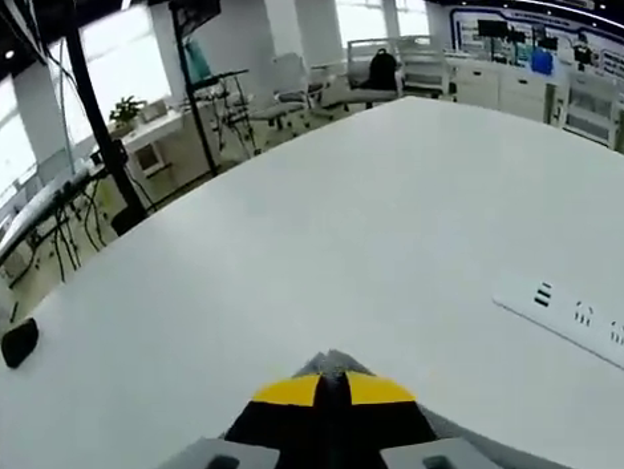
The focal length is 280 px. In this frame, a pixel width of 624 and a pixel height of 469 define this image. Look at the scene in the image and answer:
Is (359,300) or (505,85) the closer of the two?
(359,300)

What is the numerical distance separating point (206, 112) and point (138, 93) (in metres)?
2.574

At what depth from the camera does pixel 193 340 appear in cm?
20.2

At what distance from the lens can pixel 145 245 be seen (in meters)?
0.341

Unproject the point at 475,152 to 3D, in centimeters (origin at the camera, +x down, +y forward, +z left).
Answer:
(-13.4, 37.7, -25.6)

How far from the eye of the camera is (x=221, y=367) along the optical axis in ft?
0.588

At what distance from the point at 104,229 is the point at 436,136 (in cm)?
280.2

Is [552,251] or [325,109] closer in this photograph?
[552,251]

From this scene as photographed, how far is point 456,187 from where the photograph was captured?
305 mm

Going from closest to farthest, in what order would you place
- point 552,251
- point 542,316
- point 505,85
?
point 542,316, point 552,251, point 505,85

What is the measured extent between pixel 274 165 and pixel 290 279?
268 millimetres

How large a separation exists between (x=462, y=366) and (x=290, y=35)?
443.1cm

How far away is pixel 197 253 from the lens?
0.979ft

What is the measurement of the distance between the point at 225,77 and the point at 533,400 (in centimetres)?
173.2

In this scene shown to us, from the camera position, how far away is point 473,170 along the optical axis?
13.04 inches

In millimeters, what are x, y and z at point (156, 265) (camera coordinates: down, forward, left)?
(34, 297, 186)

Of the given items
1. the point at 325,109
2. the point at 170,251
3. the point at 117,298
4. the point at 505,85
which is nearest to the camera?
the point at 117,298

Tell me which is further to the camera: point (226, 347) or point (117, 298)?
point (117, 298)

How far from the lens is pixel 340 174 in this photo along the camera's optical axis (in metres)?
0.380

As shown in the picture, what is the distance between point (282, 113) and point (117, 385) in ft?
8.970

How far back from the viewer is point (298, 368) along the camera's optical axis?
0.169 metres

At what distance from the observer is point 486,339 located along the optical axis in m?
0.154

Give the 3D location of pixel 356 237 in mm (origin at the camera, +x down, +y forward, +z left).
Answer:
(2, 267, -43)
